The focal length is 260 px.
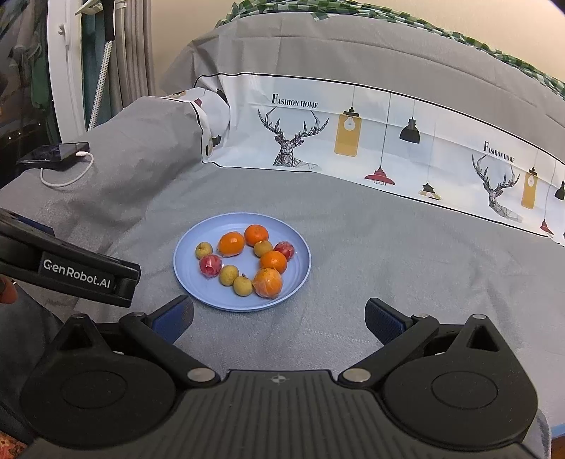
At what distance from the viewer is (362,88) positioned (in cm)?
60.3

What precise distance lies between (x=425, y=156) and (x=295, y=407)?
29.27 inches

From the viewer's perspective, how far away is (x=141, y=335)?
0.07 metres

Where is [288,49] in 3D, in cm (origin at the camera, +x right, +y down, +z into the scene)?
(2.1, -52.4, 60.3)

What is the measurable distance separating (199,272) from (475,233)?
587mm

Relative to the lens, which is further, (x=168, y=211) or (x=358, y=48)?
(x=358, y=48)

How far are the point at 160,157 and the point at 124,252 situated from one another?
0.20m

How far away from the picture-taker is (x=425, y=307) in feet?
1.14

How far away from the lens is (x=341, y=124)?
65.8 cm

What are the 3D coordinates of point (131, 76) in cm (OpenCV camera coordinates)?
(-59.4, -63.8, 78.2)

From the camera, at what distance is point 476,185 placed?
0.60 metres

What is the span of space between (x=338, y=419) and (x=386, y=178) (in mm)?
684

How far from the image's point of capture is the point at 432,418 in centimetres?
3.8

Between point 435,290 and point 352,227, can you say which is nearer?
point 435,290

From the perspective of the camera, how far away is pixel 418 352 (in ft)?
0.22

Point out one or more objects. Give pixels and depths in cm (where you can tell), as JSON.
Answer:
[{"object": "black phone", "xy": [53, 152]}, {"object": "light blue plate", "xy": [190, 279], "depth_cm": 36.2}]

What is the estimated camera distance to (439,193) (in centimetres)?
60.5

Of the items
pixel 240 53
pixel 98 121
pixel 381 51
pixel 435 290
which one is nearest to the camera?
pixel 435 290
